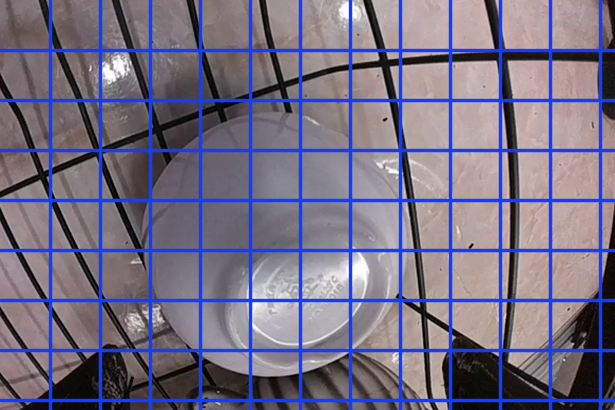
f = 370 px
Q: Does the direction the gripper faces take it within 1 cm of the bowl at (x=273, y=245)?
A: No
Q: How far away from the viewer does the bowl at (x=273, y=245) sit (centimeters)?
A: Around 10.7 cm.
